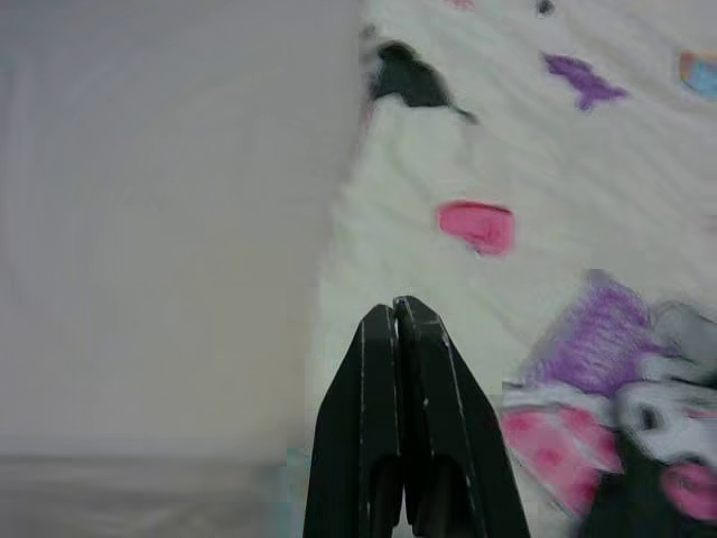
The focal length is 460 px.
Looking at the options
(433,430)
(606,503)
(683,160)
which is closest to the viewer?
(433,430)

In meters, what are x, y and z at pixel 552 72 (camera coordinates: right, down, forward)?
(0.221, -0.227, 0.530)

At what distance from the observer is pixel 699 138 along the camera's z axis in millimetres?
488

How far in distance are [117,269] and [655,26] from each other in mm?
704

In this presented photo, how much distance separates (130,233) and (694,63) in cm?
67.1

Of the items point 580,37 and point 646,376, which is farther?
point 580,37

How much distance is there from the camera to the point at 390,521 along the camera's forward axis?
0.064 metres

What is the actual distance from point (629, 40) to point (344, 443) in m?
0.677

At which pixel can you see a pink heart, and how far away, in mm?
(476, 223), 396 mm

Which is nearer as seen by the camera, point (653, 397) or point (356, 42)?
point (653, 397)

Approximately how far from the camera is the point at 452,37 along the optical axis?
0.544 meters

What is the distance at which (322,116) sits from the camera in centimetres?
52.5

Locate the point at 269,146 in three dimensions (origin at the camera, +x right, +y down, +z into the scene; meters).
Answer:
(-0.104, -0.135, 0.510)

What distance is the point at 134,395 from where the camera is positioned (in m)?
0.368

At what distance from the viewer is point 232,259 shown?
42.8 centimetres

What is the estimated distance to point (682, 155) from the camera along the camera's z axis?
47.5 centimetres

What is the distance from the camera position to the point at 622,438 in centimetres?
31.6
